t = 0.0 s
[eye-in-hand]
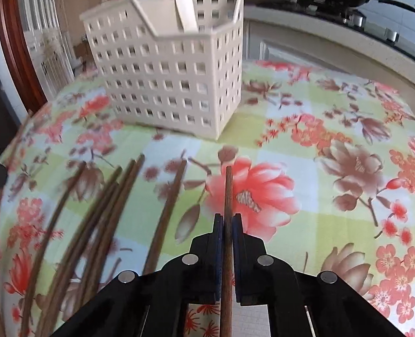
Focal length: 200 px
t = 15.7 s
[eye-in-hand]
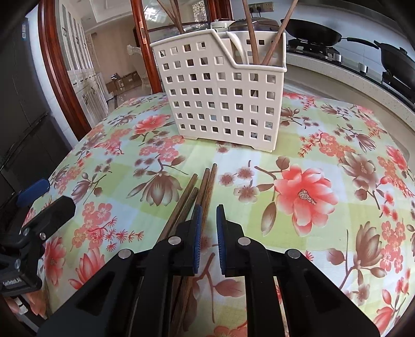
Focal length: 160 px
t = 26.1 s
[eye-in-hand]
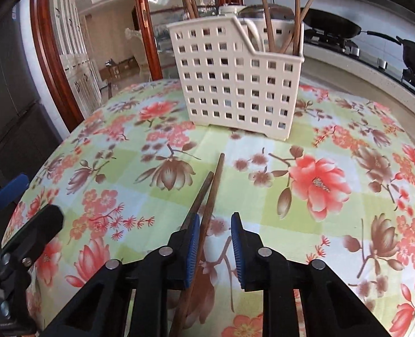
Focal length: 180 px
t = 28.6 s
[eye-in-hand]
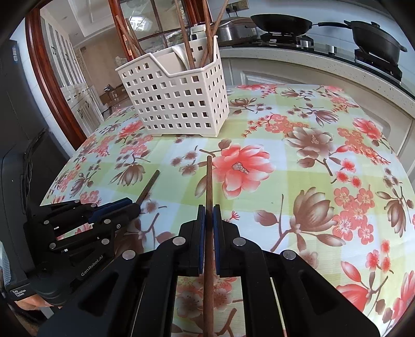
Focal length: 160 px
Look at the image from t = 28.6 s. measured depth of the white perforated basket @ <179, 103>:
21.3 cm
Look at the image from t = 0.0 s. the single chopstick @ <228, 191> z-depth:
15.2 cm
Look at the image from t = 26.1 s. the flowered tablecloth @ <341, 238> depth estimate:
11.2 cm
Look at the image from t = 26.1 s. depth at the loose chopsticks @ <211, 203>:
15.8 cm
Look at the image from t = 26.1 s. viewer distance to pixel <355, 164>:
16.5 cm
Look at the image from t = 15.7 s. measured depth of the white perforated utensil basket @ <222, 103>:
17.1 cm
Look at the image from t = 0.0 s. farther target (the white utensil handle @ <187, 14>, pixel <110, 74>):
pixel <110, 74>
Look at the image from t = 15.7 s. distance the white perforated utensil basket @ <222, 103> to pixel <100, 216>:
20.1 cm
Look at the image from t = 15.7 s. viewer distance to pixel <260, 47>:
15.7 cm
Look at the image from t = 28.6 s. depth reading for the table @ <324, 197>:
13.6 cm
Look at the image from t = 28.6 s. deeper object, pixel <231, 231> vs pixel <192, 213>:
pixel <192, 213>
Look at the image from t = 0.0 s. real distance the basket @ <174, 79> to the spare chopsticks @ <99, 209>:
13.0 cm
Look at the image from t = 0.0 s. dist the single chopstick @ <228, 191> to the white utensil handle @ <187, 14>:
17.6 cm
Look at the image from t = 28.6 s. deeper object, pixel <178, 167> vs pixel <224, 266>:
pixel <178, 167>
